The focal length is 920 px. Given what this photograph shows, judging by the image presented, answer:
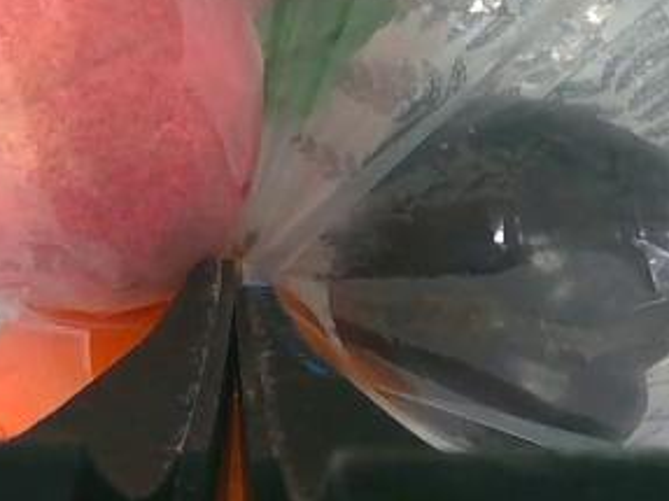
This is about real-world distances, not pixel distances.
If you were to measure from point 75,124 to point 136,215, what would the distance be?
0.059 ft

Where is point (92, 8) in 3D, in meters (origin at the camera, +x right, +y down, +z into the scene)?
(-0.040, -0.040, 0.146)

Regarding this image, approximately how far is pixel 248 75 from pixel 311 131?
0.03m

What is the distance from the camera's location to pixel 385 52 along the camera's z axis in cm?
18.4

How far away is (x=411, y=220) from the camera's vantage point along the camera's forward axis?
0.20 metres

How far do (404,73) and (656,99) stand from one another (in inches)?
1.98

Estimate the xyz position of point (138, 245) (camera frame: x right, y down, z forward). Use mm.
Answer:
(-33, -1, 153)

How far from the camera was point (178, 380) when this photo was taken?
0.309ft

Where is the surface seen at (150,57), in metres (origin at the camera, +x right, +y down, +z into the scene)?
(-0.031, -0.032, 0.149)

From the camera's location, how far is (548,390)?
0.714 feet

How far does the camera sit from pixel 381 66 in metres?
0.19

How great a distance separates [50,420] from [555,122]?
137mm

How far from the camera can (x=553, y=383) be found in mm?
217

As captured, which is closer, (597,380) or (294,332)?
(294,332)

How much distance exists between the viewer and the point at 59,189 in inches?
5.80

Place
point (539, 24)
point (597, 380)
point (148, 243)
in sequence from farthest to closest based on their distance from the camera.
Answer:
1. point (597, 380)
2. point (539, 24)
3. point (148, 243)

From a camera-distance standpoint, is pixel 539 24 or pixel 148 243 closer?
pixel 148 243

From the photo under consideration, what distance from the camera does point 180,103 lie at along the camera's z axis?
151 millimetres

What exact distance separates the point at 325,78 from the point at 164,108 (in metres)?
0.04

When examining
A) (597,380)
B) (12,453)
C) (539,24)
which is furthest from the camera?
(597,380)

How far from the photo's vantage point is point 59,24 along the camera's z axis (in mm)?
144

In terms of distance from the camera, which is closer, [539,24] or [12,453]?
[12,453]

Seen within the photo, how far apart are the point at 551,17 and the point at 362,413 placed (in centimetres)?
11.8
